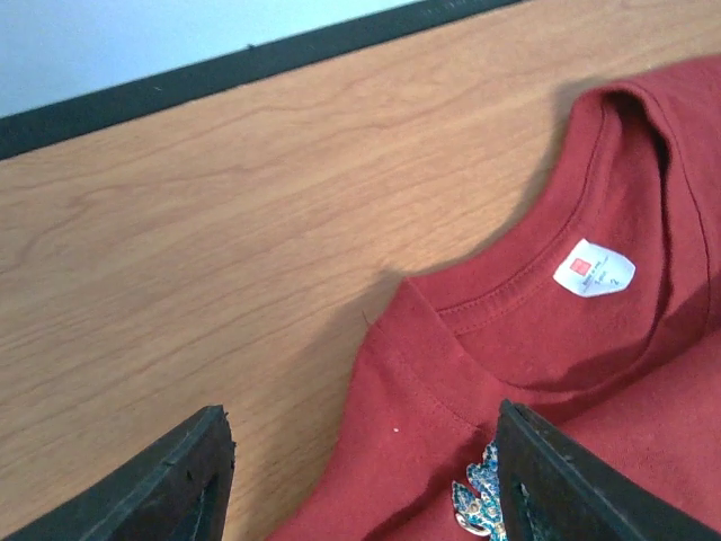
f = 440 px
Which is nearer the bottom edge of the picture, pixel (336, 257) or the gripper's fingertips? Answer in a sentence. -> The gripper's fingertips are closer to the bottom edge than pixel (336, 257).
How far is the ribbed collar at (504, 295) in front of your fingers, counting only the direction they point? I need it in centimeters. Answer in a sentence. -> The along-axis distance from the fingertips to the ribbed collar at (504, 295) works out to 8.4 centimeters.
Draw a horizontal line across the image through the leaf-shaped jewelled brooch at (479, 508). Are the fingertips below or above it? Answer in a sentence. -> The fingertips appear above the leaf-shaped jewelled brooch at (479, 508) in the image.
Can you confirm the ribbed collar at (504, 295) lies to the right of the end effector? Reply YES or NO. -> YES
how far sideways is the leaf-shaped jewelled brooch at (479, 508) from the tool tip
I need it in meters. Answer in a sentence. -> For the fingers to line up with the leaf-shaped jewelled brooch at (479, 508), the hand should shift 0.038 meters to the right.
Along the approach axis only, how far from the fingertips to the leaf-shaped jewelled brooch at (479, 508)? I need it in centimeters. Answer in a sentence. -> Along where the gripper points, the separation between its tips and the leaf-shaped jewelled brooch at (479, 508) is 2.6 centimeters.
